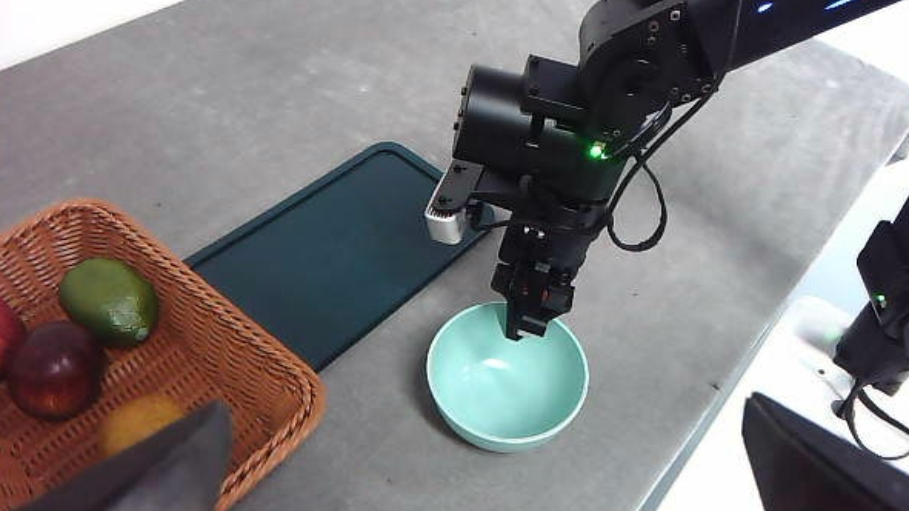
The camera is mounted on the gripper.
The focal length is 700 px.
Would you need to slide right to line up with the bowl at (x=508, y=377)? Yes.
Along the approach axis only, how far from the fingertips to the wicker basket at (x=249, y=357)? 338 millimetres.
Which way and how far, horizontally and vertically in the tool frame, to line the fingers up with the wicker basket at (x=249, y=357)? 173 millimetres to the left, then 178 millimetres down.
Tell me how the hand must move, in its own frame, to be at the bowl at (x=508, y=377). 14 millimetres to the right, then 224 millimetres down, then 386 millimetres forward.
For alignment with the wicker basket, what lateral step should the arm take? 173 millimetres to the left.
